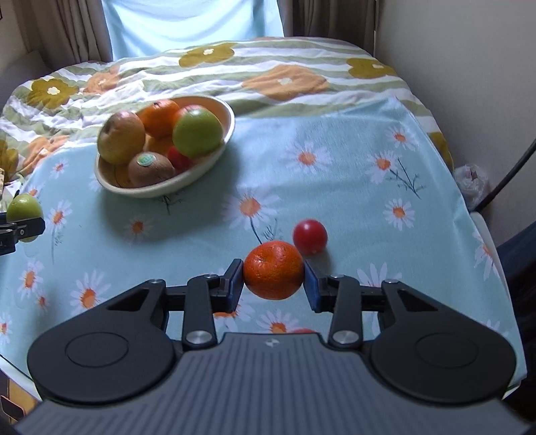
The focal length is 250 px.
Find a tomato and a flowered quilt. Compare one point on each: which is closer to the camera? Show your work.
Tomato: pixel (310, 236), depth ≈ 21.4 cm
Flowered quilt: pixel (334, 142), depth ≈ 31.9 cm
Comparison: 21.4 < 31.9
Closer to the camera: tomato
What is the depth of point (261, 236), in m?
0.243
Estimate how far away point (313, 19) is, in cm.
112.1
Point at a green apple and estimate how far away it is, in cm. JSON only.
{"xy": [198, 132], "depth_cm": 24.8}
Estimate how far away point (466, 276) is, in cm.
19.0
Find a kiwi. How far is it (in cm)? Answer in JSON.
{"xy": [147, 168], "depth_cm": 24.8}
